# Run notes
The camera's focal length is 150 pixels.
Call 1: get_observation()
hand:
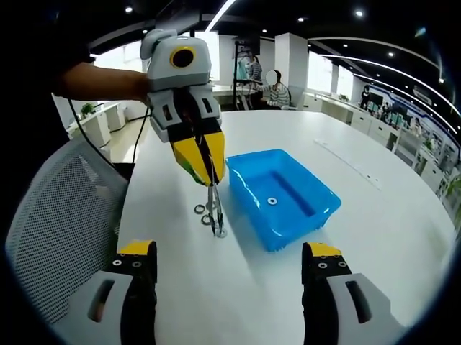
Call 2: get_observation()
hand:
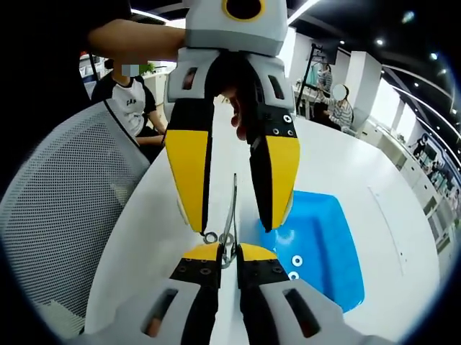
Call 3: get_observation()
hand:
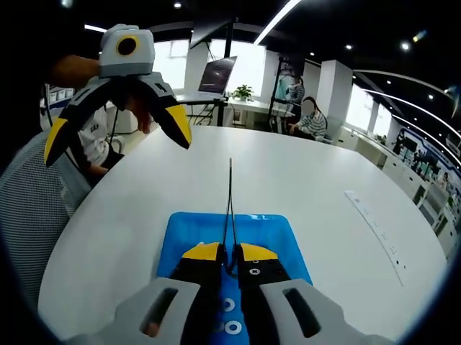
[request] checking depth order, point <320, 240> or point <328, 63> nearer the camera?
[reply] Point <320, 240>.
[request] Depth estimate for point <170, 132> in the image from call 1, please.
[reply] 13.4 centimetres.
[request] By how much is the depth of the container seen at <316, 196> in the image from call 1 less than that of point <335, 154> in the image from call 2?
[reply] 21.1 centimetres.
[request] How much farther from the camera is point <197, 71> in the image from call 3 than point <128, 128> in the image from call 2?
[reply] 311.0 centimetres.
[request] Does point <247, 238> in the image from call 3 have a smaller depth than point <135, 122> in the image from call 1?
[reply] Yep.
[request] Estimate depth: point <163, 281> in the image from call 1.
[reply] 13.8 centimetres.
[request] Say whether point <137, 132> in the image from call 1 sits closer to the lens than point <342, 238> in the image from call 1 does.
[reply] Nope.
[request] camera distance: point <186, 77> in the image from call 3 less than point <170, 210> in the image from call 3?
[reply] Nope.
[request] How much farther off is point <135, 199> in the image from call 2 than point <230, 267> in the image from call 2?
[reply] 5.0 centimetres.
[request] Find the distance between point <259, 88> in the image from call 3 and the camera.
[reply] 363.7 centimetres.
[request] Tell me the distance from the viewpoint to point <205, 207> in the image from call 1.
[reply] 24.0 centimetres.
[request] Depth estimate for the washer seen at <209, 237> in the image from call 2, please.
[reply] 18.6 centimetres.
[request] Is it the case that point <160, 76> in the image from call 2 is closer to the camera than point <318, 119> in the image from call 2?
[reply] Nope.
